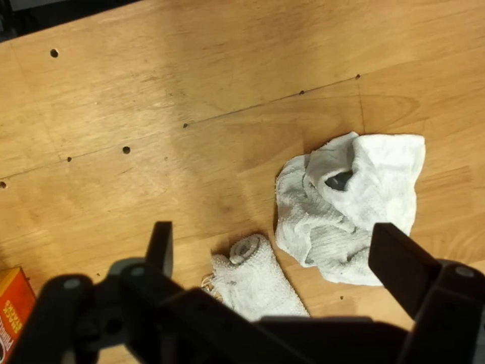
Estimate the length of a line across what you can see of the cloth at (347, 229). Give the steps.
Actual size ≈ 18.3 cm
Endpoints: (345, 283), (351, 132)
Size in the image = √((351 - 345)² + (283 - 132)²) = 151 px
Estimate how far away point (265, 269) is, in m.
0.457
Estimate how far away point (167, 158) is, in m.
0.454
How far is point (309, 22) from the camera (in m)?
0.410
